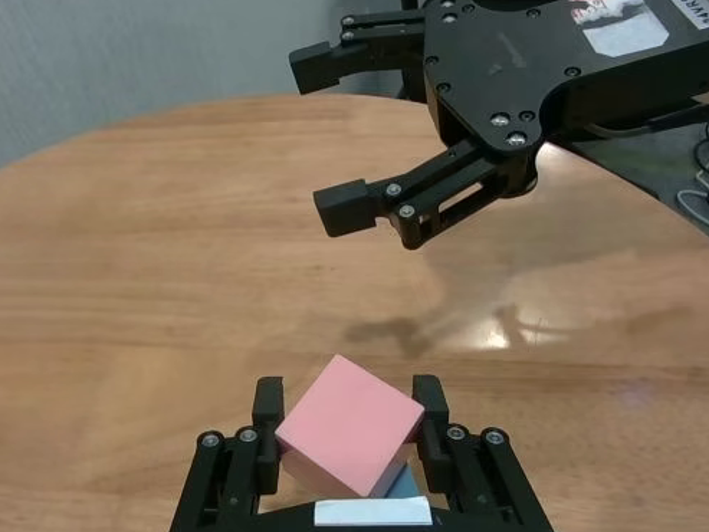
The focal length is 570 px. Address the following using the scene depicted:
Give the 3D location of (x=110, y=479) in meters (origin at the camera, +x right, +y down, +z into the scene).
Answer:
(-0.110, 0.096, 0.249)

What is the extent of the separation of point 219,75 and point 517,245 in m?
0.57

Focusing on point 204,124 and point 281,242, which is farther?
point 204,124

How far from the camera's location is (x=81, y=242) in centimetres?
34.9

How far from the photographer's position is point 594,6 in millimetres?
205

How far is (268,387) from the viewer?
170mm

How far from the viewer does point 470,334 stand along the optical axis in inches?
11.23

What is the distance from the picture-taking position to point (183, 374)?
28.1cm

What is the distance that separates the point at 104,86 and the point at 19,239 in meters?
0.26

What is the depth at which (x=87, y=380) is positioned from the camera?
0.28 m

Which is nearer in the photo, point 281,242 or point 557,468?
point 557,468

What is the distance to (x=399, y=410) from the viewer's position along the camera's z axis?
0.16m

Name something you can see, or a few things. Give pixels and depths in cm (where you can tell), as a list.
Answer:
- pink block (350, 429): 15.2 cm
- blue block (403, 479)

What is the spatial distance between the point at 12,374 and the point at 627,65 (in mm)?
315

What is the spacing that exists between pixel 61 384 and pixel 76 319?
4.1 centimetres

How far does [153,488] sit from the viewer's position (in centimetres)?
24.6

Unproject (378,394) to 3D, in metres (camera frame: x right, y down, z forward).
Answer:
(0.007, 0.036, 0.159)

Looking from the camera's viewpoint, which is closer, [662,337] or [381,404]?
[381,404]
